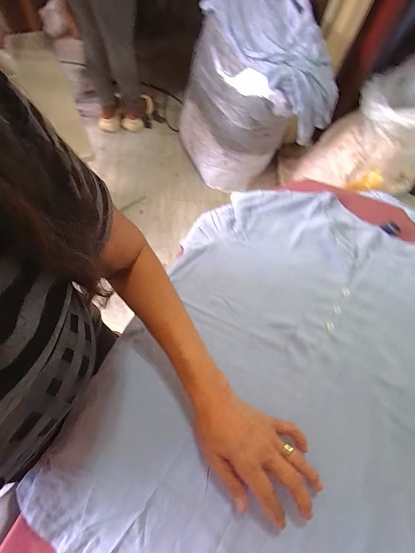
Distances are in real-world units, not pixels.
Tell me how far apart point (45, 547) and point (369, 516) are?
37.7cm

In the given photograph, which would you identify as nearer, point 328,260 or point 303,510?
point 303,510

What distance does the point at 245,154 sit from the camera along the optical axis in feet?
4.901

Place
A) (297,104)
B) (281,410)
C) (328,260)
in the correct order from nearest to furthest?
1. (281,410)
2. (328,260)
3. (297,104)

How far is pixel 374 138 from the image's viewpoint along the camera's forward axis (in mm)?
1306

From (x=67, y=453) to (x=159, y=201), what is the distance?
1419mm

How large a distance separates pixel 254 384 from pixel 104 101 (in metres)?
1.861

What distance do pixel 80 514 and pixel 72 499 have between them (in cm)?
1.8

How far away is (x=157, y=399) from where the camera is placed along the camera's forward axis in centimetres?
38.1

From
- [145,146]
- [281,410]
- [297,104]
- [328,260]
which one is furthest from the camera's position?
[145,146]

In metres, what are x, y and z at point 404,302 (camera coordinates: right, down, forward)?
(0.303, 0.043, 0.463)

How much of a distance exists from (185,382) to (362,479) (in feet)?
0.822

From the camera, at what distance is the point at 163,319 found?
0.348 metres

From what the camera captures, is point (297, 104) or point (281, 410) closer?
point (281, 410)

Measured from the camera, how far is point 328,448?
36.9cm

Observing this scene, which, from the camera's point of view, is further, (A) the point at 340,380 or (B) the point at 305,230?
(B) the point at 305,230

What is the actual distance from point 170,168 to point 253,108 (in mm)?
564

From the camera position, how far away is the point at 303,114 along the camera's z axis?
1.265 meters

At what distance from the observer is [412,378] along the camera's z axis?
0.401 metres

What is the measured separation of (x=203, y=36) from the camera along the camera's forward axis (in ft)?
4.214

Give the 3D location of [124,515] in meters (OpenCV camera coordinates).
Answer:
(-0.099, 0.284, 0.322)

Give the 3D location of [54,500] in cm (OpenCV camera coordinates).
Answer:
(-18.4, 27.0, 32.4)

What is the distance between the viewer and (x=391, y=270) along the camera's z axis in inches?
19.43
